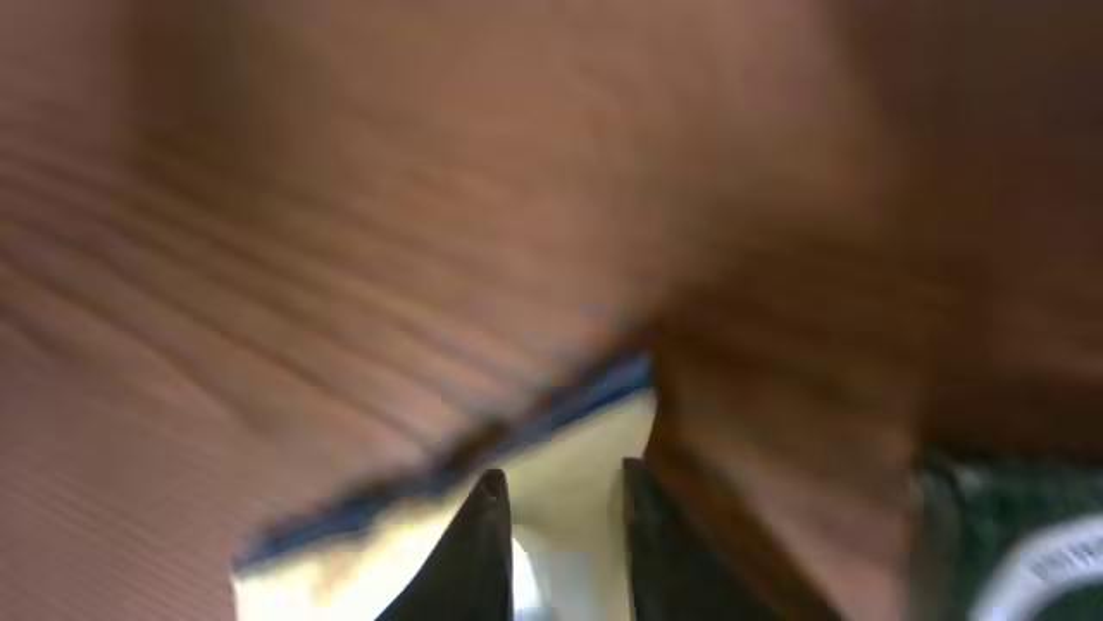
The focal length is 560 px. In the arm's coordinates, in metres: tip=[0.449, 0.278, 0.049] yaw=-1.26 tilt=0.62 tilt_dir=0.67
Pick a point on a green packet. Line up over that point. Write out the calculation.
Green packet: at (1009, 525)
Going straight down, the gripper lands at: (592, 474)
Offset right in the picture ≈ 0.082 m
Offset up in the picture ≈ -0.004 m
Picture right, in the arm's axes = (cos(yaw), sin(yaw)) = (cos(-1.26), sin(-1.26)) = (0.306, -0.952)
Picture up, in the arm's axes = (-sin(yaw), cos(yaw)) = (0.952, 0.306)
Move = offset right × picture right + offset up × picture up = 0.082 × (0.306, -0.952) + (-0.004) × (0.952, 0.306) = (0.021, -0.079) m
Goal = tip + move = (0.449, 0.278) + (0.021, -0.079) = (0.470, 0.199) m
Distance to move = √(0.021² + (-0.079)²) = 0.082 m
Lined up already (within 0.02 m)? 0.082 ≥ 0.02, so no
